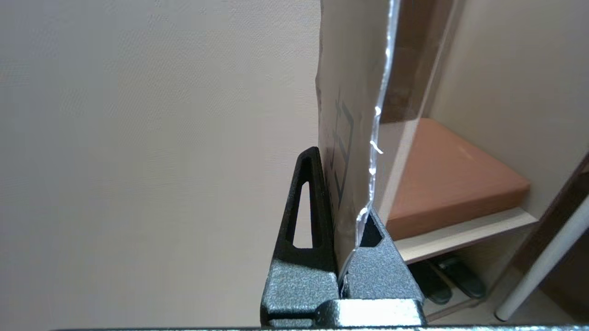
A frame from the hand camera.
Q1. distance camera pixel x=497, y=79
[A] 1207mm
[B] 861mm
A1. B

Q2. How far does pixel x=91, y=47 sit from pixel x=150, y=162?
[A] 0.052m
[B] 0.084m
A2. B

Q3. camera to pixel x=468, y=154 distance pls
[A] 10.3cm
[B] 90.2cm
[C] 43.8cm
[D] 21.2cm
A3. B

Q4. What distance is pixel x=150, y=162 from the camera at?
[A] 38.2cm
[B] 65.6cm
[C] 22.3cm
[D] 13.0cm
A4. C

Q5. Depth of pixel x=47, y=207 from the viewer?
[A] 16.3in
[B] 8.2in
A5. B

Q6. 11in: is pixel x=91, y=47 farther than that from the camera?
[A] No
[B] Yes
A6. A

